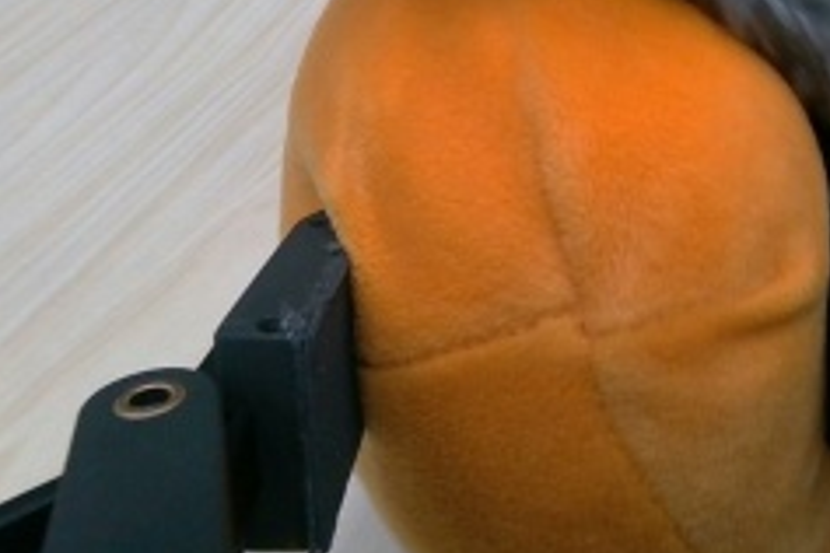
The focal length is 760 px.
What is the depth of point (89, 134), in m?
0.278
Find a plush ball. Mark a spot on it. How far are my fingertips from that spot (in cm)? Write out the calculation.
Where the fingertips would meet: at (579, 253), depth ~ 11.4 cm
Plush ball: at (579, 292), depth ~ 7.5 cm
Forward = object depth - fingertip depth = 7.5 - 11.4 = -3.9 cm
Right of the fingertips ~ -0.3 cm
Down from the fingertips ~ 0.1 cm
Distance = sqrt(forward**2 + right**2 + down**2) = sqrt((-3.9)**2 + (-0.3)**2 + 0.1**2) = 3.9 cm
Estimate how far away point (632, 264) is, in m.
0.074
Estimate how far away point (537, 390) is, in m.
0.077
